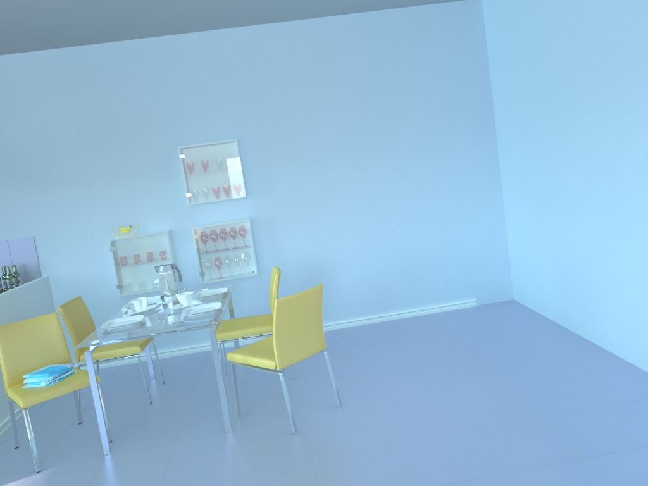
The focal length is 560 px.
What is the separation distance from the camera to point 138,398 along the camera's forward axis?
3685 mm

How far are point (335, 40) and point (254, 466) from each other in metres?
3.26

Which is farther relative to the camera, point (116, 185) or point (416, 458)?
point (116, 185)

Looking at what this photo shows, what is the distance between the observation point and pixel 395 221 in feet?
15.2

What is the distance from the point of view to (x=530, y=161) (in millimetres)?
4053

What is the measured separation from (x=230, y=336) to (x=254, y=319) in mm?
311

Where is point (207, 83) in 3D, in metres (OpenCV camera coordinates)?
(-0.91, -1.24, 4.38)

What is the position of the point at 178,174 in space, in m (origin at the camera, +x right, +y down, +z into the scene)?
(-1.15, -0.54, 4.43)

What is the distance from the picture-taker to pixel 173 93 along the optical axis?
436 cm

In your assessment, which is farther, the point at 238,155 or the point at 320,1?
the point at 238,155

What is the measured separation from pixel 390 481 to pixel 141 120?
3299mm

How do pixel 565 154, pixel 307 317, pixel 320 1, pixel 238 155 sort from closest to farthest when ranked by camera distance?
pixel 307 317 < pixel 565 154 < pixel 320 1 < pixel 238 155

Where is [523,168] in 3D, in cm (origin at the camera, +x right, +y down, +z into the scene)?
(149, -56, 420)

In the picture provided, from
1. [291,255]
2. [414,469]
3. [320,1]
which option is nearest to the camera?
[414,469]

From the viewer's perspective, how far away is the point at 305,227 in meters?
4.57

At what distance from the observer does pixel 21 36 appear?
3853mm

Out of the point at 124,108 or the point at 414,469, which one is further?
the point at 124,108

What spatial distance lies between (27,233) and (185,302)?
70.7 inches

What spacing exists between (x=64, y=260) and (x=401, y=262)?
2.70 m

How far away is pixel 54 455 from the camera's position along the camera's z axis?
298cm

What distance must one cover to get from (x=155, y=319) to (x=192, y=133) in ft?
5.83

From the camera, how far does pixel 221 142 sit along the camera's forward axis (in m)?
4.28

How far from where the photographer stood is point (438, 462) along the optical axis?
2367 mm
